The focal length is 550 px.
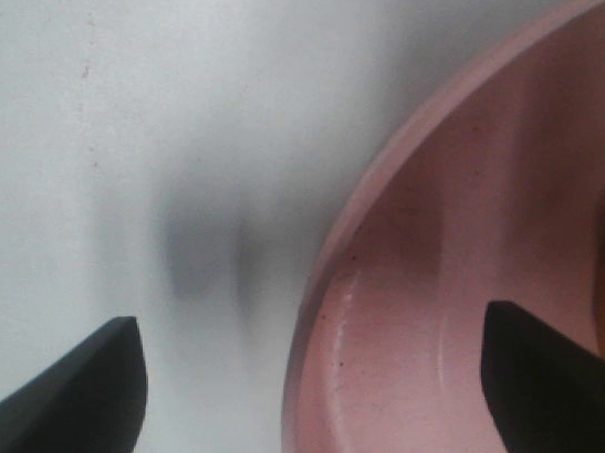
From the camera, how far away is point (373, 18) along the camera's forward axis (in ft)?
0.416

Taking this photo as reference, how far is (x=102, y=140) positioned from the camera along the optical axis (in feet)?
0.439

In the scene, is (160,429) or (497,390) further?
(160,429)

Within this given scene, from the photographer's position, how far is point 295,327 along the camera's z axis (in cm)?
14.8

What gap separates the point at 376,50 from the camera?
0.423ft

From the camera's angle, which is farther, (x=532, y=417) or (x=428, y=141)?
(x=428, y=141)

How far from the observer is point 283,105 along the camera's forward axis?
13.3 centimetres

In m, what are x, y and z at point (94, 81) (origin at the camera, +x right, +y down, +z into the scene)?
(-0.049, -0.034, 0.129)

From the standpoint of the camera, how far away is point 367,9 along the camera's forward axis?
0.126 metres

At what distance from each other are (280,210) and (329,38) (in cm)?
4.4

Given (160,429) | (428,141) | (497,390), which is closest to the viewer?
(497,390)

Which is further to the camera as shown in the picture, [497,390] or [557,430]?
[497,390]

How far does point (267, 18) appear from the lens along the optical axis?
0.127 m

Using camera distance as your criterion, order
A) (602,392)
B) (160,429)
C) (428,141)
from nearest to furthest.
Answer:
(602,392)
(428,141)
(160,429)

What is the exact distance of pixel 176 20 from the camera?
0.126 m

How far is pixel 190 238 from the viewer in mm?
142

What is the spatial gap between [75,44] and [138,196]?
3.8 centimetres

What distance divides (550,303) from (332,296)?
0.190 ft

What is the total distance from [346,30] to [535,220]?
67mm

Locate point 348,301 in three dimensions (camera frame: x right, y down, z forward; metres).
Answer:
(0.012, 0.019, 0.143)

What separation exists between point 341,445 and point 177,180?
8.5 cm

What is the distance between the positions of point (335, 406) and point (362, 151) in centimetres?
6.9

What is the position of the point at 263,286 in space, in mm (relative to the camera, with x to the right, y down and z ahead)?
(-10, 16, 146)
